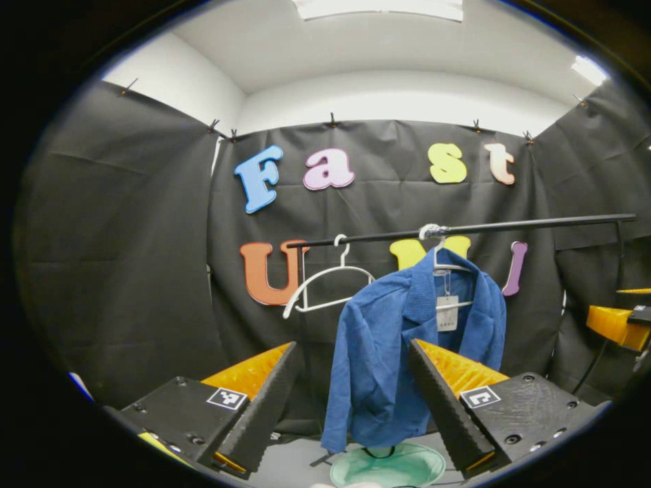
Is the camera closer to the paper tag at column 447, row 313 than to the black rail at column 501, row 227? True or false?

False.

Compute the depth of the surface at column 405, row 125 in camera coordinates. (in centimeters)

84.5 centimeters.

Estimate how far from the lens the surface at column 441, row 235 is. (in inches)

14.7 inches.

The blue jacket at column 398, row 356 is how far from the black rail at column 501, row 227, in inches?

12.5 inches.

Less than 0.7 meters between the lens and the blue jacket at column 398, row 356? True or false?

True.

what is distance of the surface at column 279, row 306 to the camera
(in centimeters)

83.2 centimeters.

